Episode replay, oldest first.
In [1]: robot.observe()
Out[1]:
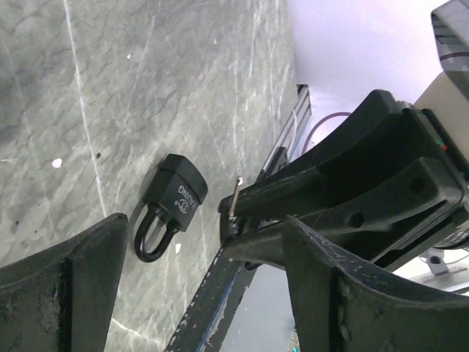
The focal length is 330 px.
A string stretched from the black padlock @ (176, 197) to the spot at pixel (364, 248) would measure 6.0 inches.
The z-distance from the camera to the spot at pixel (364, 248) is 7.4 inches.
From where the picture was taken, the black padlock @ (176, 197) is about 10.9 inches away.
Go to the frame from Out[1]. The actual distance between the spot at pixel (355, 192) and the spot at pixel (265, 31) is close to 13.6 inches.
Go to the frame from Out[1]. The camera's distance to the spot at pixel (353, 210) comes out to 6.8 inches.
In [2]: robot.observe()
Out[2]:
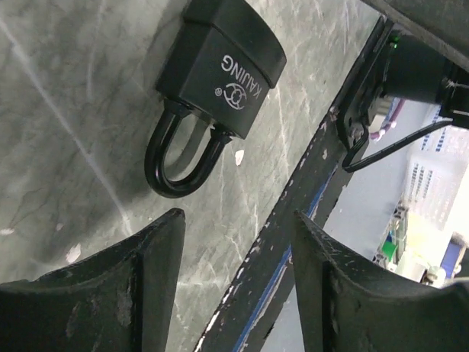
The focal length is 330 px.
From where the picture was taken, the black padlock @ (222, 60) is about 5.3 inches away.
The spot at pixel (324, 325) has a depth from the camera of 3.1 inches.
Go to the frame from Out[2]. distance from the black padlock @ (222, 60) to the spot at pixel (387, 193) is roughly 21.4 inches
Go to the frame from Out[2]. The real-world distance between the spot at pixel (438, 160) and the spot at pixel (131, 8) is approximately 23.7 inches.
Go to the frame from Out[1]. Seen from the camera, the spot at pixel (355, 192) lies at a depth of 8.2 inches.
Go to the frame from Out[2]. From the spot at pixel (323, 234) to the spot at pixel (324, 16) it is 7.3 inches.
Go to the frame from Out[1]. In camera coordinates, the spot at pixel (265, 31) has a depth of 18.8 inches.
